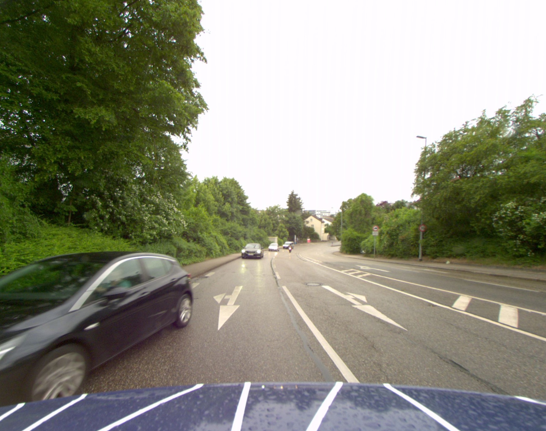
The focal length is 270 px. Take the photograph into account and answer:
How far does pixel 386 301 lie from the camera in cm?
788

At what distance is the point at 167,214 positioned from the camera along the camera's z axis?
46.7ft

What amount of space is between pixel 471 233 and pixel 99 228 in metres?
23.8

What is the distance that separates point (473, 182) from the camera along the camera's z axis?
1819cm

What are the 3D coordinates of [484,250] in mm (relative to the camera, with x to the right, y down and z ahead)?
(13188, 2353, 18340)

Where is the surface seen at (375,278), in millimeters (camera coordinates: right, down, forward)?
(4651, 2959, 12762)

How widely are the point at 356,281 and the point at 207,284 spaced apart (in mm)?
6364

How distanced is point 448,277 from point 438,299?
736 cm

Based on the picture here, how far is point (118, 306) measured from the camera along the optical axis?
2837 mm

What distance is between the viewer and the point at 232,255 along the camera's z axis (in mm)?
29394

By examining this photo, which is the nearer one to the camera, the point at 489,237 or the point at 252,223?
the point at 489,237

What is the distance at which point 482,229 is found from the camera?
1817 centimetres

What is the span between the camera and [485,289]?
10352mm

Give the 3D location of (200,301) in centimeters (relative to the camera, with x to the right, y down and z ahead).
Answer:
(-213, 250, 746)

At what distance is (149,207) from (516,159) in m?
20.1

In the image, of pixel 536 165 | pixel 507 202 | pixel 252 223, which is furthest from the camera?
pixel 252 223

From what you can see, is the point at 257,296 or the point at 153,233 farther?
the point at 153,233

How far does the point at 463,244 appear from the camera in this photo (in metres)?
20.4

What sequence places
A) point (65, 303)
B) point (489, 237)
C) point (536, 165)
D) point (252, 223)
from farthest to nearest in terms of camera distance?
point (252, 223), point (489, 237), point (536, 165), point (65, 303)

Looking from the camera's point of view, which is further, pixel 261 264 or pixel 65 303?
pixel 261 264

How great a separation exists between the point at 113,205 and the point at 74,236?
318cm

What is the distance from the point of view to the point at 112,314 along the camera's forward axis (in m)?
2.85

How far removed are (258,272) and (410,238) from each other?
16.5m
